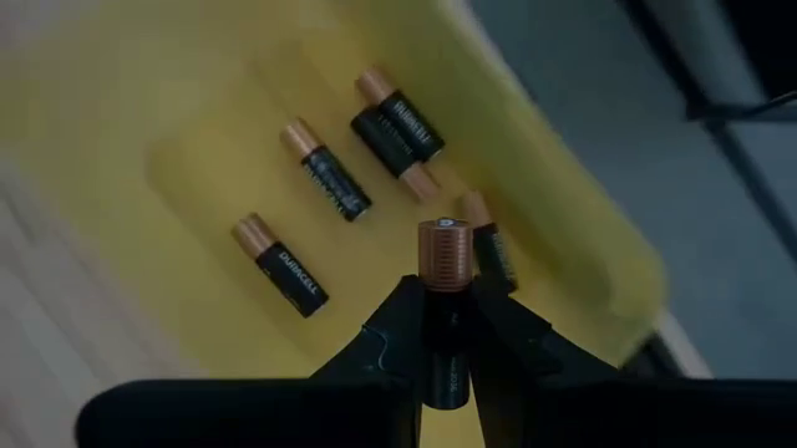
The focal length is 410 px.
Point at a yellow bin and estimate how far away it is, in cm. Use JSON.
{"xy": [153, 92], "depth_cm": 17.6}
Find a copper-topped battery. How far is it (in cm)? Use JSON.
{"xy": [443, 234], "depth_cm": 9.9}
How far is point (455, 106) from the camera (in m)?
0.164
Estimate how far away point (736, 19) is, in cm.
119.3
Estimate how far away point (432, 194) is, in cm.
18.0
